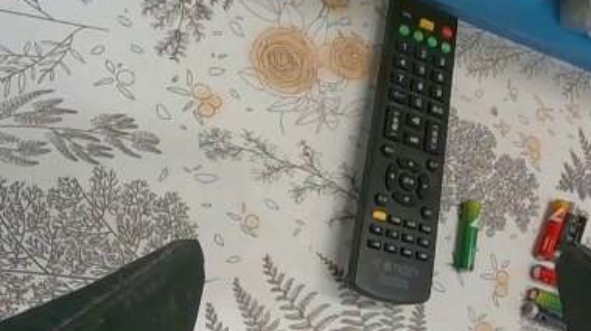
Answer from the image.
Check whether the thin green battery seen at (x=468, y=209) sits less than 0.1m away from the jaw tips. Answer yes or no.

No.

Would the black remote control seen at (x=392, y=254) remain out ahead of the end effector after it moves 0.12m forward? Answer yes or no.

No.

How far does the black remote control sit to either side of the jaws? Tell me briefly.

0.004m right, approximately.

